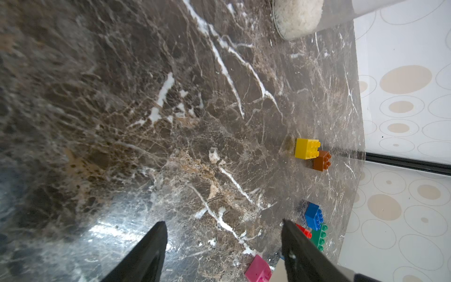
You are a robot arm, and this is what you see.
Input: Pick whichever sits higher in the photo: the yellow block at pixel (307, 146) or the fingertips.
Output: The yellow block at pixel (307, 146) is higher in the photo.
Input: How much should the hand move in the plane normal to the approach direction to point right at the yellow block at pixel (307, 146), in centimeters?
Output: It's 14.1 cm to the right and 3.8 cm down in the gripper's frame.
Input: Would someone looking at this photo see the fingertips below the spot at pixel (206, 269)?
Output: No.
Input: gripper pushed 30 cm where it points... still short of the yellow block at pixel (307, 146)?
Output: no
